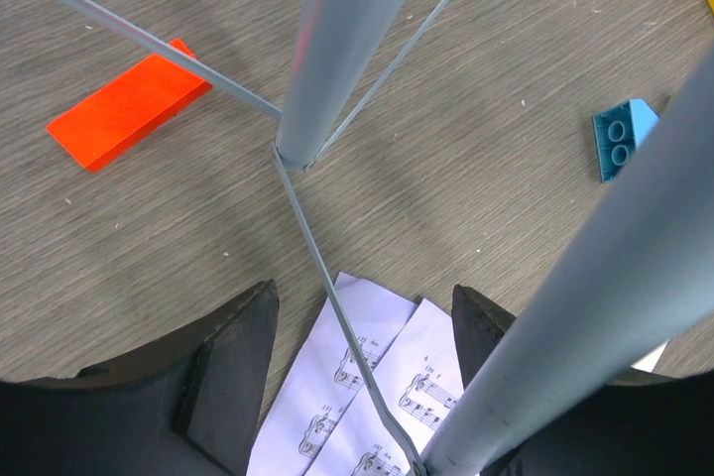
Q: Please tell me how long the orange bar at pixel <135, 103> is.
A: 66 mm.
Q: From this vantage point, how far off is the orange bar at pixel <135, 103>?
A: 206 mm.
